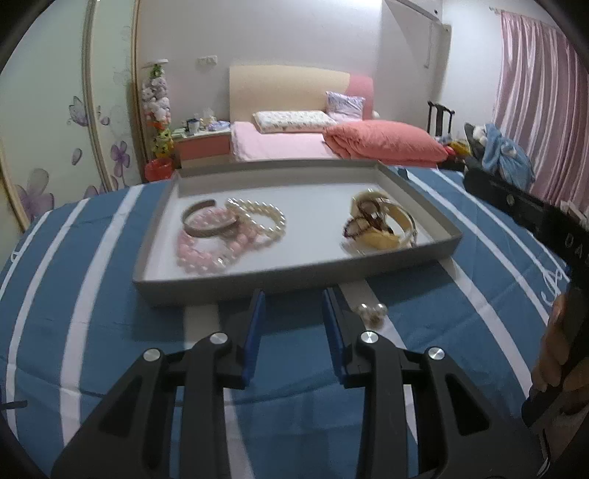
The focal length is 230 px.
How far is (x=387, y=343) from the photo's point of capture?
70 millimetres

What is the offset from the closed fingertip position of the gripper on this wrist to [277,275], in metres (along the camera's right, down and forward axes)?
(-0.011, -0.011, 0.023)

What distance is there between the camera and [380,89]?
1982 millimetres

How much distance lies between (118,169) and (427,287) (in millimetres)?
1818

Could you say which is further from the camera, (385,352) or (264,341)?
(264,341)

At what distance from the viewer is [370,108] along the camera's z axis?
2.021m

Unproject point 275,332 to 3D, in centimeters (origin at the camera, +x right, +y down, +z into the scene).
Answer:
(-1.2, 6.4, 14.8)

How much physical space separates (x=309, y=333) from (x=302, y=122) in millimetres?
1756

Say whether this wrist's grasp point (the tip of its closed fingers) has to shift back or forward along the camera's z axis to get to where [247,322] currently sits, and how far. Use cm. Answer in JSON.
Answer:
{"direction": "back", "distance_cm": 4.2}

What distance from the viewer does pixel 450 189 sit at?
37.7 centimetres

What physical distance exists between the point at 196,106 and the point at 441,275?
217.6 centimetres

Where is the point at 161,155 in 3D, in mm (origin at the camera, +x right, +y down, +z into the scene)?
(-1156, -741, 1627)

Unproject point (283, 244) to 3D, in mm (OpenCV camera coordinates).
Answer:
(-10, 4, 218)

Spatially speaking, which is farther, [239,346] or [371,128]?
[371,128]

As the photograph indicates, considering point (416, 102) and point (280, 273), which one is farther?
point (416, 102)

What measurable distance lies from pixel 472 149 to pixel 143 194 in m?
2.300

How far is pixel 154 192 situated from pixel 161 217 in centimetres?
12.6

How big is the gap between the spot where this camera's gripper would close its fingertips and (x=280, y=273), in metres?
0.027

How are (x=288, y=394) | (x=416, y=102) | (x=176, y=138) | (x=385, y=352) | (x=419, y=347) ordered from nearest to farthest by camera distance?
(x=385, y=352) < (x=288, y=394) < (x=419, y=347) < (x=176, y=138) < (x=416, y=102)

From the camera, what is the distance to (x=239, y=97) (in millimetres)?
1677

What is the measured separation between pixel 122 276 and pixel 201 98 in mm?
2063

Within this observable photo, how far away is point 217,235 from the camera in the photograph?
0.698 ft

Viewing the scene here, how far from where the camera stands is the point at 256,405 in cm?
10.7

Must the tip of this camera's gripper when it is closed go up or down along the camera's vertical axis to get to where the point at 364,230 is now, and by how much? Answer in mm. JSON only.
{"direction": "up", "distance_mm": 45}

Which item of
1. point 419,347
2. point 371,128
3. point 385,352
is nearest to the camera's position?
point 385,352

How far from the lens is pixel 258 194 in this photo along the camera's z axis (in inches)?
11.36

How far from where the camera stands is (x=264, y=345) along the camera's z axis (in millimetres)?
139
